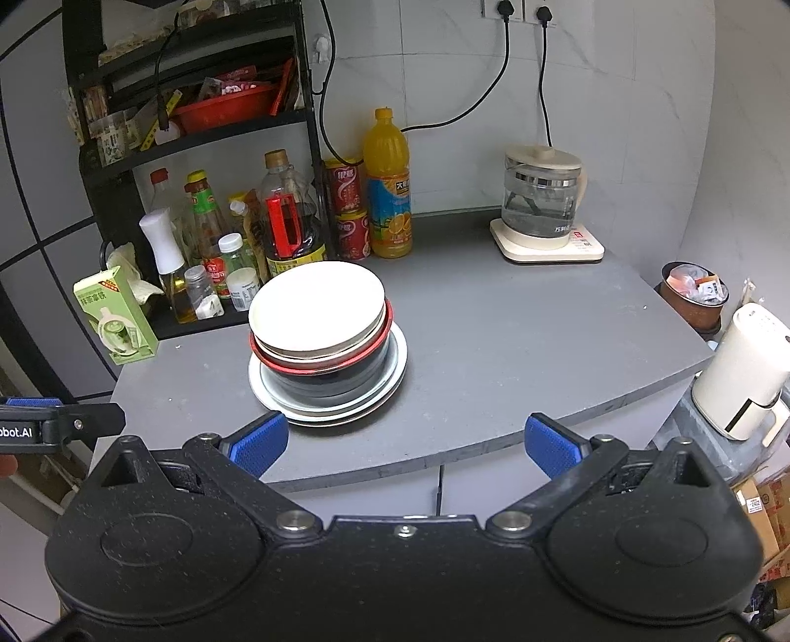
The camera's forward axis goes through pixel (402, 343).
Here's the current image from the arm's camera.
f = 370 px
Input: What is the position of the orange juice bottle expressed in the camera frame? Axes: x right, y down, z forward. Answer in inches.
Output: (-1.3, -12.3, 23.0)
